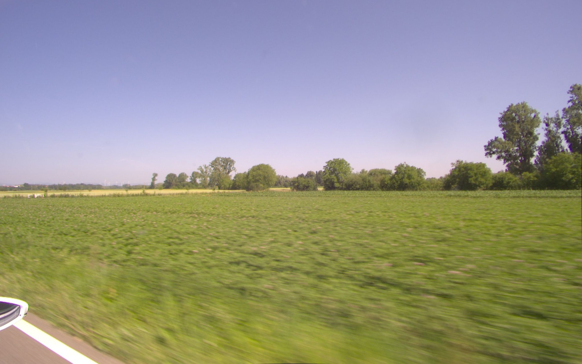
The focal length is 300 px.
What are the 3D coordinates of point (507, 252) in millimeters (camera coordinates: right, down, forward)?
(5416, 1560, 7454)

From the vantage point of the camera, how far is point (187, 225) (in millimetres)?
13808

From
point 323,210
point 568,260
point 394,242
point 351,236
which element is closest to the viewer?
point 568,260

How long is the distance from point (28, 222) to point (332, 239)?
14.5 meters

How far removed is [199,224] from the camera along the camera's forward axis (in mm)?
14086

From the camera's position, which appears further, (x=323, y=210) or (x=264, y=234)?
(x=323, y=210)

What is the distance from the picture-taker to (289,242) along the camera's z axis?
31.0 ft

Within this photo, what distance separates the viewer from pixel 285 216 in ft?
64.4

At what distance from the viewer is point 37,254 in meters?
6.13

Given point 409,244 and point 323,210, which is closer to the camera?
point 409,244

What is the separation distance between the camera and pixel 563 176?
66.9 meters

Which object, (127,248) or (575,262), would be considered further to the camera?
(127,248)

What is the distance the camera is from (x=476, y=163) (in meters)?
79.0

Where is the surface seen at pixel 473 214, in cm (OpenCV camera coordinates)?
(1273, 178, 2084)

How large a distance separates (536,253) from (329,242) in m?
5.64

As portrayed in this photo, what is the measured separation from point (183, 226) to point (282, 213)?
981 cm

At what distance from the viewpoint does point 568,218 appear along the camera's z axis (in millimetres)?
18061

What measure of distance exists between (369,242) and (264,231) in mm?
4720

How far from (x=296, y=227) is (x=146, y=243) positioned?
6.06m

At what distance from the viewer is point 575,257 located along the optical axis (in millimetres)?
7122

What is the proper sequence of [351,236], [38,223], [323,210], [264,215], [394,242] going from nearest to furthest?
[394,242], [351,236], [38,223], [264,215], [323,210]

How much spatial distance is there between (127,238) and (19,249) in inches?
180

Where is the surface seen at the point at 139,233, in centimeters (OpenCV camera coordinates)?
(-533, 154, 1044)
